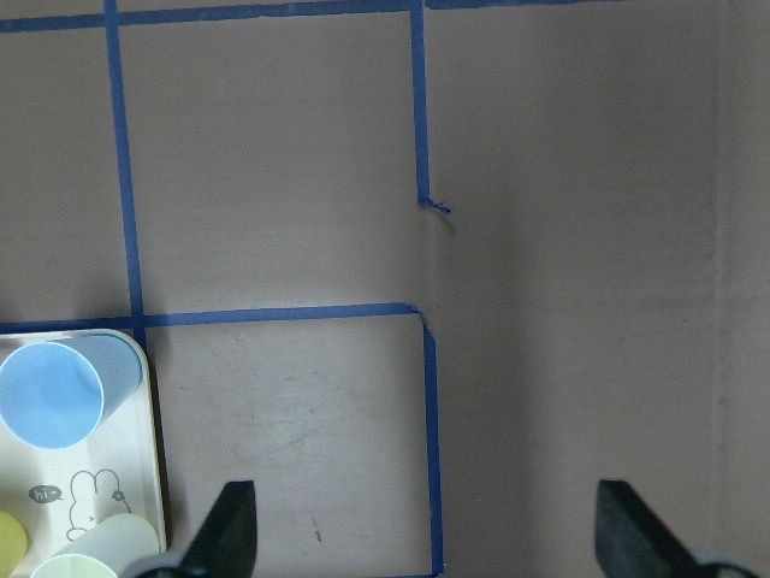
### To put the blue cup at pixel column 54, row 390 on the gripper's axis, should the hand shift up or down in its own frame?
Go down.

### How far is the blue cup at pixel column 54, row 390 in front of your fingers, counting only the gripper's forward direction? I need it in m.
It's 0.27 m.

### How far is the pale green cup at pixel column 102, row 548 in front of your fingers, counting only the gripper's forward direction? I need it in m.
It's 0.23 m.

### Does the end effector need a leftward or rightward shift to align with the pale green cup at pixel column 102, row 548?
Left, no doubt.

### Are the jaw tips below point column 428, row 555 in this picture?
No.

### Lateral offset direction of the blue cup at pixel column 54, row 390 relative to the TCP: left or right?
My answer: left.

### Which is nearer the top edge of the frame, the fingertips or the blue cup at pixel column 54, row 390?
The blue cup at pixel column 54, row 390 is closer to the top edge than the fingertips.

